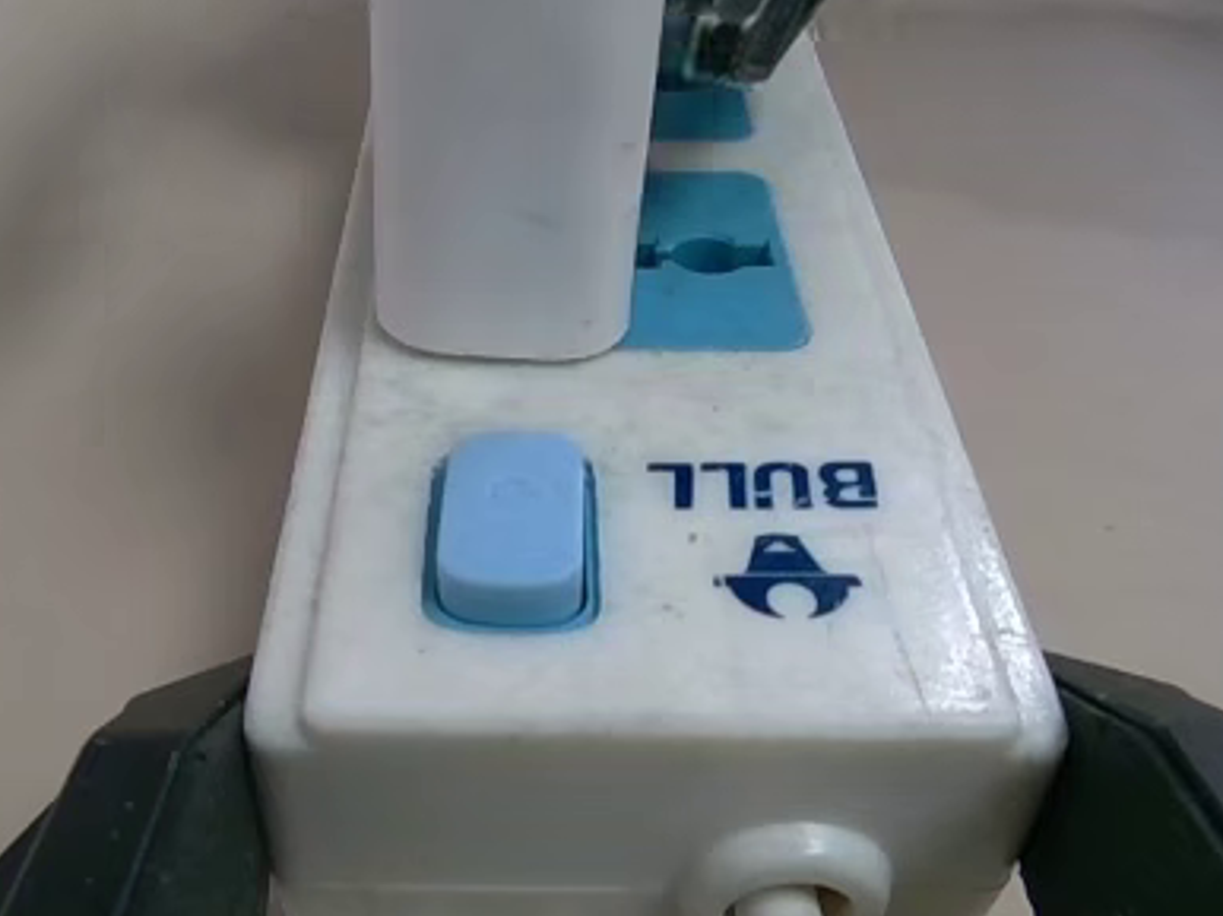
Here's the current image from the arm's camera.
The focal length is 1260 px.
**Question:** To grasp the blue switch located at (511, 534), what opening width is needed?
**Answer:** 1.2 centimetres

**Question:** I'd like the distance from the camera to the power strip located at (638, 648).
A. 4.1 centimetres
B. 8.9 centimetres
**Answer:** B.

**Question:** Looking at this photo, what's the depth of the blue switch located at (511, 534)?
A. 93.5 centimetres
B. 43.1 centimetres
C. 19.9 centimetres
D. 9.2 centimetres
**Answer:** D.

